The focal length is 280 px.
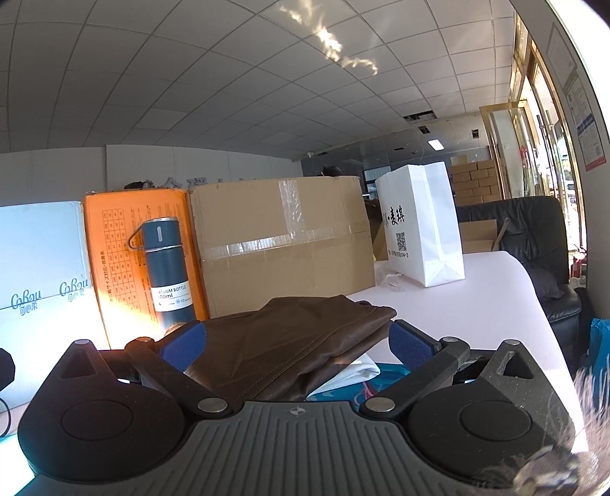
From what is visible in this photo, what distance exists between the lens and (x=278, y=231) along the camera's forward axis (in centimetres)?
56.5

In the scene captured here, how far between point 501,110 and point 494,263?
4.439m

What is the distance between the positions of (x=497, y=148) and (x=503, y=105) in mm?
742

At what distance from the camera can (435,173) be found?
1.802 ft

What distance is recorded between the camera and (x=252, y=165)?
17.384 feet

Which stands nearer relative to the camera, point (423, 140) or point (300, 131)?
point (300, 131)

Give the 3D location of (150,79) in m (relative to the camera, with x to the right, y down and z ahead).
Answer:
(-1.440, -1.726, 2.160)

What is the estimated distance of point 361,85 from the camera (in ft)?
10.260

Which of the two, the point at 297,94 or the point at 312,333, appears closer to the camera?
the point at 312,333

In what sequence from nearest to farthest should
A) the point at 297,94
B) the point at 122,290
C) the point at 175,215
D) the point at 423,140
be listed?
the point at 122,290 → the point at 175,215 → the point at 297,94 → the point at 423,140

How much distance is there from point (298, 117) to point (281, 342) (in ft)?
13.948

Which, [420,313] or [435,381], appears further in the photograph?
[420,313]

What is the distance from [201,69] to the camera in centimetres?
226.1

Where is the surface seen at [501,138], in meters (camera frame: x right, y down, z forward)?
(3.239, -1.819, 3.340)

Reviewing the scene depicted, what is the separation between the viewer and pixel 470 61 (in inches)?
93.01

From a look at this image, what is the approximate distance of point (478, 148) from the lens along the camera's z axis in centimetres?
503.4

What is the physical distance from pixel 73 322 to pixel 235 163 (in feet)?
16.650

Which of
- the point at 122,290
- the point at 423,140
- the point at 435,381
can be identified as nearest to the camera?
the point at 435,381

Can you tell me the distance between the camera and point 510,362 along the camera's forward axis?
0.231 ft

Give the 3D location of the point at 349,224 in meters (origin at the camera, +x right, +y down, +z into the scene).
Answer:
(0.126, -0.068, 0.654)

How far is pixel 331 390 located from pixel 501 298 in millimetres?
338

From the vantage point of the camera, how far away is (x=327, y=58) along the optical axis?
2440 mm

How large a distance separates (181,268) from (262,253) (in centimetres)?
16.9
